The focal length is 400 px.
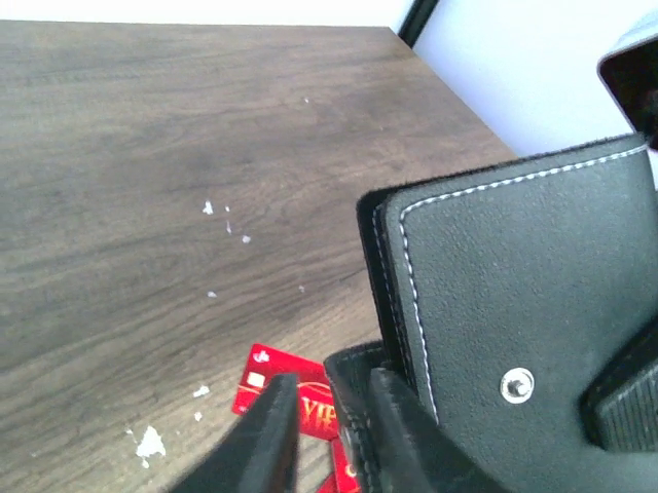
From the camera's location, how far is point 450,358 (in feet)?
0.30

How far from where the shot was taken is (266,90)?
1.622ft

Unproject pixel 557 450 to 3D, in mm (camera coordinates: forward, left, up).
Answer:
(99, -56, -50)

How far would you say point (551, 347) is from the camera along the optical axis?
9.5cm

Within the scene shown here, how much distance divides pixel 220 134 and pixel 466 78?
511 mm

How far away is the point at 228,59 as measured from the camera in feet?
1.65

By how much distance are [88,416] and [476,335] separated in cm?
24.9

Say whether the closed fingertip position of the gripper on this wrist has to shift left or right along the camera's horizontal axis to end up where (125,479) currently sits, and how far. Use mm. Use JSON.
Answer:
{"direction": "left", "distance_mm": 121}

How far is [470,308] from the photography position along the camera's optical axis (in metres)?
0.09

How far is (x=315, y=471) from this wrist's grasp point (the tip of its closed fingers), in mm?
211

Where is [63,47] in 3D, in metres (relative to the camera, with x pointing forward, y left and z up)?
(0.411, 0.279, 0.209)

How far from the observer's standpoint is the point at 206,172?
1.267 feet

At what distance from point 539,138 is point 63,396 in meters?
0.71

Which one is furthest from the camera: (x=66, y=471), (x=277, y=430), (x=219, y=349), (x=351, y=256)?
(x=351, y=256)

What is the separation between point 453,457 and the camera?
57mm

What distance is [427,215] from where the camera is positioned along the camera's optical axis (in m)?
0.09

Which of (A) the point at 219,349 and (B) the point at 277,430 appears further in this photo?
(A) the point at 219,349

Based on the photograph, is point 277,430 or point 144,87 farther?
point 144,87

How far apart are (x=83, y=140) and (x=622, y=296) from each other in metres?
0.41

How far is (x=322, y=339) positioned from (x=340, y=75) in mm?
412

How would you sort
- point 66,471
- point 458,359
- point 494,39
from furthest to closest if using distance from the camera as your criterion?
point 494,39
point 66,471
point 458,359

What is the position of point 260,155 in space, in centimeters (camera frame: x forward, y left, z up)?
(42.5, 7.7, 10.0)

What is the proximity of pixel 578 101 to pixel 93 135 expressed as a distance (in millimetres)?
647

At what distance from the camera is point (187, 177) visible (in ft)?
1.23

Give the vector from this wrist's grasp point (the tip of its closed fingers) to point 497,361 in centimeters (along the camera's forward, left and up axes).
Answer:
(-0.2, -3.7, 0.9)

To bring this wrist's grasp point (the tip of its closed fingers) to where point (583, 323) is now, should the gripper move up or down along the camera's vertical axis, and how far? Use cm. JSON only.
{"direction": "up", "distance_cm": 1.7}

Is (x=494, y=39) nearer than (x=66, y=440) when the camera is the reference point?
No
